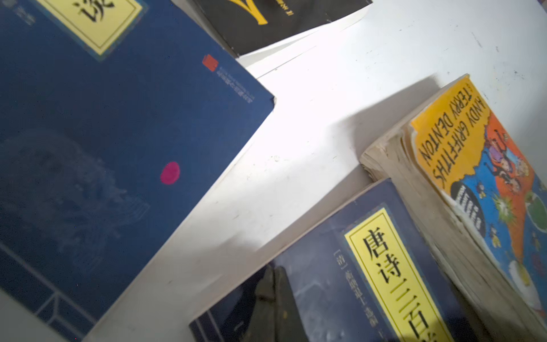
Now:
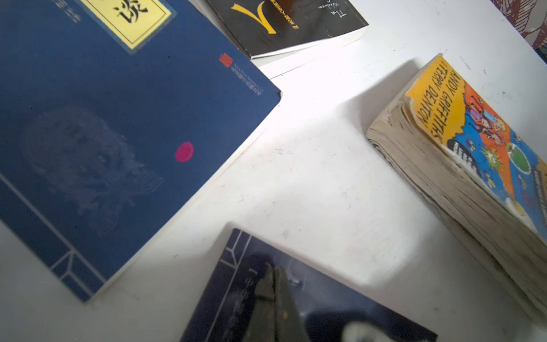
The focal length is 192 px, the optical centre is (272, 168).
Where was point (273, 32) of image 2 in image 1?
[264, 21]
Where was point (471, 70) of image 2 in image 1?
[483, 48]
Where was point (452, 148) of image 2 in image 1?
moved
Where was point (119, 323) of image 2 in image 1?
out of view
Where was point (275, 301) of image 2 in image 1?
on the gripper
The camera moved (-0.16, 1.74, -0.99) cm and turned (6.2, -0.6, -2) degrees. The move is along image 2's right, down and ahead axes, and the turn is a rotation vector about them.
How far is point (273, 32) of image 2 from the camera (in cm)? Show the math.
Same point in image 1: (264, 21)
Lens distortion: small, but non-square pixels can throw off triangulation
Depth by eye: about 13.1 cm
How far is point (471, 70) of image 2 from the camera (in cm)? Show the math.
Same point in image 1: (483, 48)
Lens distortion: small, but non-square pixels can throw off triangulation
Depth by eye: about 21.8 cm
